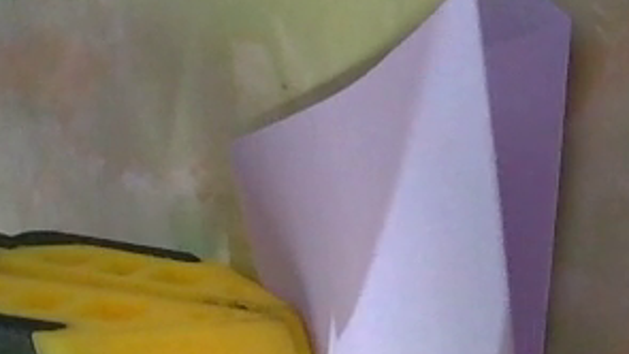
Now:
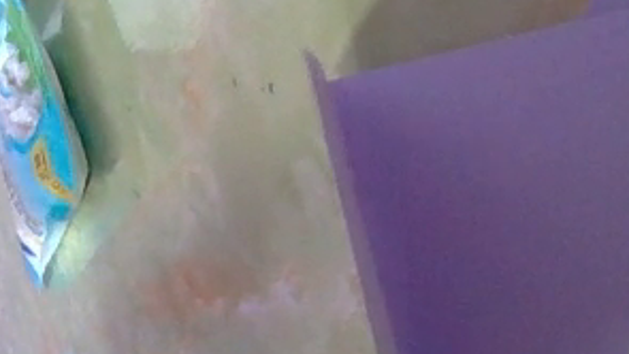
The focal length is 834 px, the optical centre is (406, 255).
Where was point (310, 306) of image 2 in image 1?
[215, 212]
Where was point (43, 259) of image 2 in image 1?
out of view
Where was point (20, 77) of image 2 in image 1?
out of view
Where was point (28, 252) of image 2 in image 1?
out of view
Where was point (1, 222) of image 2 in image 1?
out of view
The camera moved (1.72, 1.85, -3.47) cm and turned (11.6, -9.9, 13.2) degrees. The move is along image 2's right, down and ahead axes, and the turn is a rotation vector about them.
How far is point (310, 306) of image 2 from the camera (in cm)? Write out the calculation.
In image 1: (215, 212)
Lens distortion: small
With the camera's turn undone = (215, 212) rotated by (-11.6, 9.9, -13.2) degrees = (375, 408)
Disparity in y = 408 - 306 = 102 px
Pixels from centre = 408 - 255 = 153 px
Depth = (focal length * move down - pixels from centre * move ahead) / disparity = (834 * 1.85 - 153 * (-3.47)) / 102 = (1542.9 - (-530.91)) / 102 = 2073.81 / 102 = 20.3 cm
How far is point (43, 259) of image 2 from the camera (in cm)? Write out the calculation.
In image 1: out of view, so can't triangulate
Estimated depth ≈ 36.5 cm
